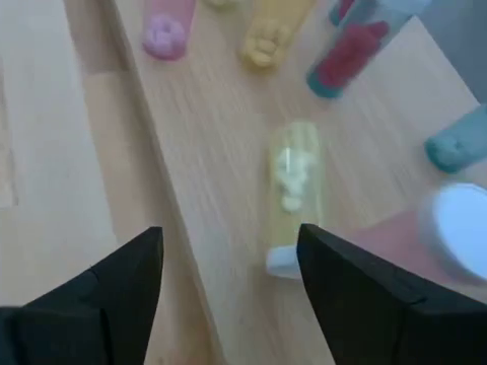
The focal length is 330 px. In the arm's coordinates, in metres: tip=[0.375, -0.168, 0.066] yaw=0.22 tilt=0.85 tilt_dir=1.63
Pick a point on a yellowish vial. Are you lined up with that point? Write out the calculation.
Yellowish vial: pixel (292, 193)
Going straight down, the gripper lands at: (216, 260)
Gap right in the picture ≈ 0.035 m
Gap up in the picture ≈ 0.032 m
Picture right, in the arm's axes = (cos(yaw), sin(yaw)) = (cos(0.22), sin(0.22)) = (0.976, 0.218)
Picture up, in the arm's axes = (-sin(yaw), cos(yaw)) = (-0.218, 0.976)
Move = gap right × picture right + gap up × picture up = 0.035 × (0.976, 0.218) + 0.032 × (-0.218, 0.976) = (0.027, 0.039) m
Goal = tip + move = (0.375, -0.168) + (0.027, 0.039) = (0.402, -0.129) m
Distance to move = √(0.027² + 0.039²) = 0.047 m
Lined up (within 0.02 m)? 0.047 ≥ 0.02, so no
